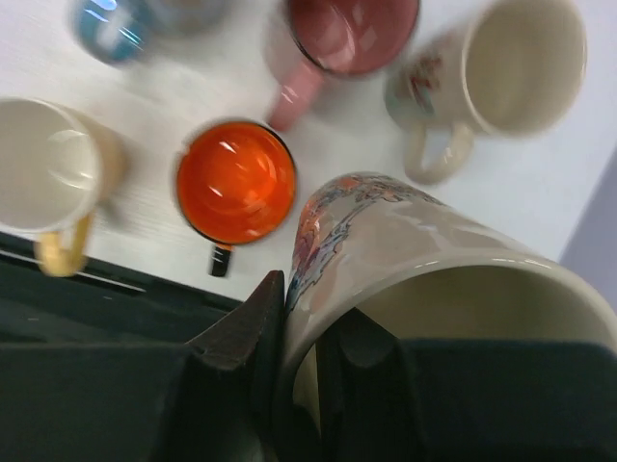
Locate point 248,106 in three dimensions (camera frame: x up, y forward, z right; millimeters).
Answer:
(109, 334, -51)

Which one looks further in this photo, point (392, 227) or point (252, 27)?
point (252, 27)

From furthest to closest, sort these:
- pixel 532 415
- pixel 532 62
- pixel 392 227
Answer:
1. pixel 532 62
2. pixel 392 227
3. pixel 532 415

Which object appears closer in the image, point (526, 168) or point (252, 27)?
point (252, 27)

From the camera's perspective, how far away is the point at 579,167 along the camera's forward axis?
42.9 centimetres

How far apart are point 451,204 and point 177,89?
11.43 inches

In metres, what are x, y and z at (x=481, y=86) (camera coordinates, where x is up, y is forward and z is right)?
(0.125, 0.328, 0.152)

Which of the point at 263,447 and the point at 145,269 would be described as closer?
the point at 263,447

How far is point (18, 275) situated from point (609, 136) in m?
0.623

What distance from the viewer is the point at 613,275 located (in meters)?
0.437

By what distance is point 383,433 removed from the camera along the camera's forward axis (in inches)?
1.29

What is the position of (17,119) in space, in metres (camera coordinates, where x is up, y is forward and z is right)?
(0.069, 0.235, -0.181)

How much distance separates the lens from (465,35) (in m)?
0.230

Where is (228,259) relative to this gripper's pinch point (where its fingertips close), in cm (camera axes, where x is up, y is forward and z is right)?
(-0.4, 14.3, -5.7)

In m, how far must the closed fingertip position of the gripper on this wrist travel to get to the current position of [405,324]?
0.049

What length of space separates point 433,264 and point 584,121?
0.459m

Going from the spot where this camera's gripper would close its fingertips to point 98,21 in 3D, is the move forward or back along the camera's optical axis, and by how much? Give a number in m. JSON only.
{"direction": "forward", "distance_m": 0.064}

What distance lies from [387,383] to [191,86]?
33.6 cm

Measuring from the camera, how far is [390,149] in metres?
0.373

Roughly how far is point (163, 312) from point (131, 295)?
0.033m

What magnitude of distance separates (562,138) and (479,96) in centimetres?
15.5

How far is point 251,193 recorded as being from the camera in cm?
34.6

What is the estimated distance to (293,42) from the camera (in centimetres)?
22.5

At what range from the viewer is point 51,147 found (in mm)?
308

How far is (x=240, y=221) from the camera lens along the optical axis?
32.5cm

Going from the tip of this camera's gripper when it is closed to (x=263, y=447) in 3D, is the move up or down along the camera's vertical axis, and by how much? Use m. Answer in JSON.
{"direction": "down", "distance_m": 0.023}

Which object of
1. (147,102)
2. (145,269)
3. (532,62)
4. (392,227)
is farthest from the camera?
(145,269)
